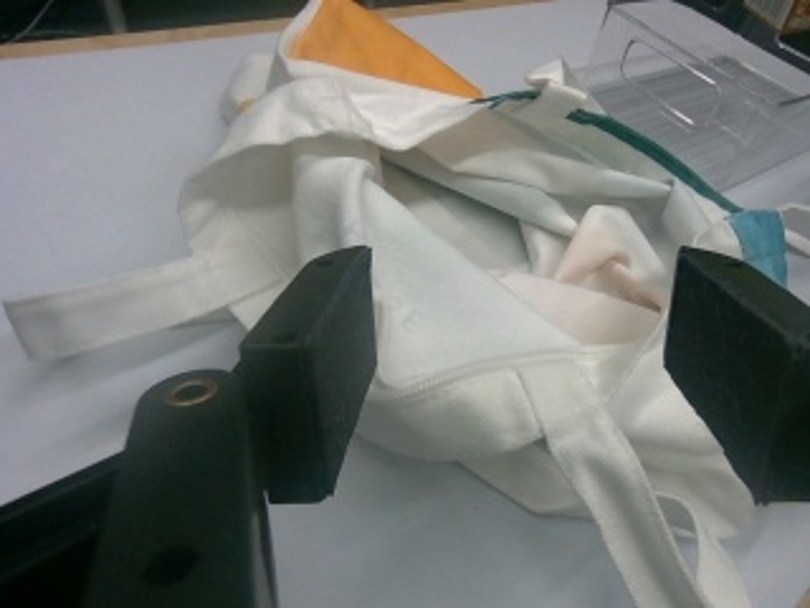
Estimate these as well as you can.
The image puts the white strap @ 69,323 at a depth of 7.6 in.
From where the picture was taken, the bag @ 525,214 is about 12.5 in away.
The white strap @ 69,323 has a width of 0.9 in.
